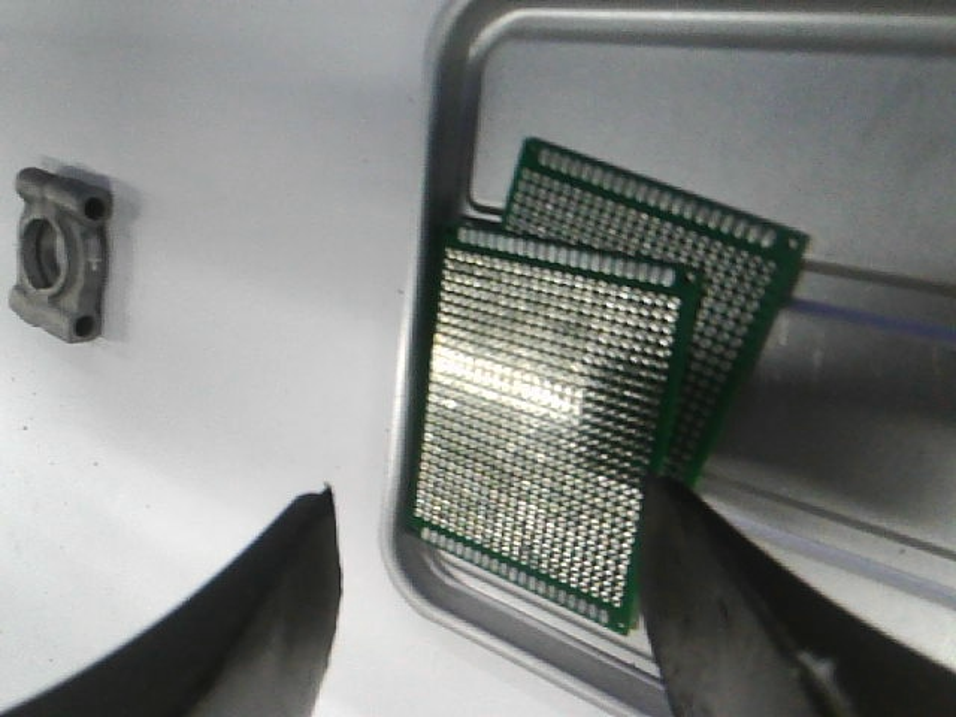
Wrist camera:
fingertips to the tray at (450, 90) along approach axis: 7.4cm
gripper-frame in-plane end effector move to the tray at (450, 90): left by 0.9cm; up by 6.6cm
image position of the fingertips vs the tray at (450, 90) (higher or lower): lower
